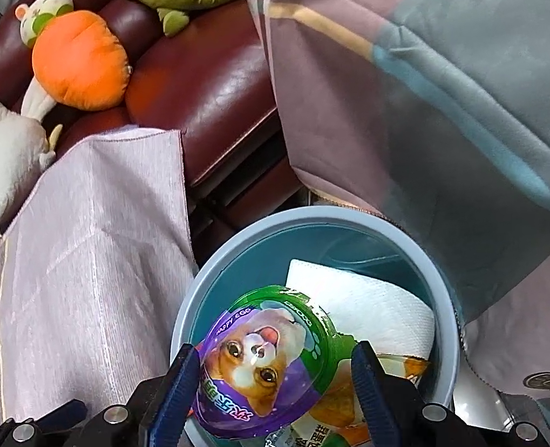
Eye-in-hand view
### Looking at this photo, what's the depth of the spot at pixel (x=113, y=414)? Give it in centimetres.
about 6.6 cm

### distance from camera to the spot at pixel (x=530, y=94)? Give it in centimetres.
about 10.2 cm

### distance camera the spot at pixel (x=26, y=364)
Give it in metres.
about 0.274 m

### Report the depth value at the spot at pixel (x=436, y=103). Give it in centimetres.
about 15.9 cm

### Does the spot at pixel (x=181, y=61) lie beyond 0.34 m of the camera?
yes

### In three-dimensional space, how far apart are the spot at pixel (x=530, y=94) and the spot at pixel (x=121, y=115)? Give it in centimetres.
about 75.9 cm

